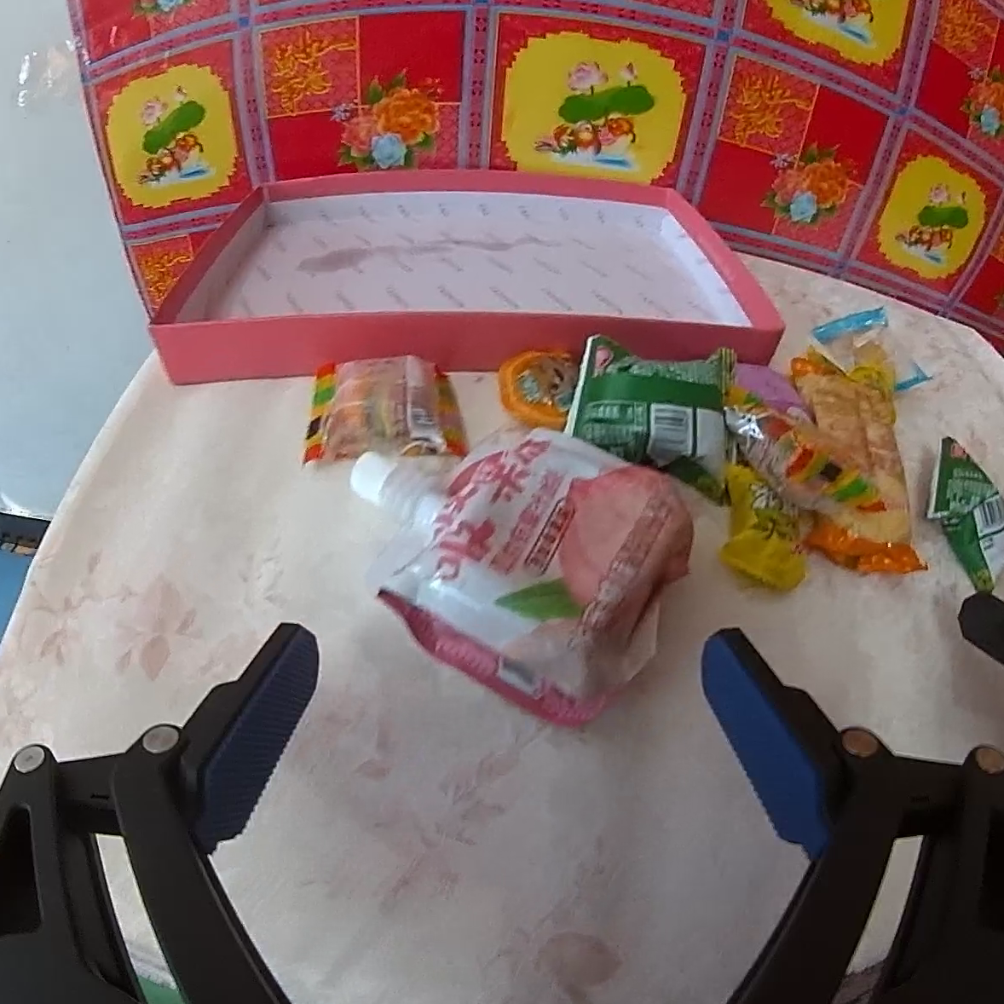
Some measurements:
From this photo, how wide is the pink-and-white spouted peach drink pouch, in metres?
About 0.057 meters, judging by the image.
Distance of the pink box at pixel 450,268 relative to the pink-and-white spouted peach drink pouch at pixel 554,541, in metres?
Estimated: 0.191 meters.
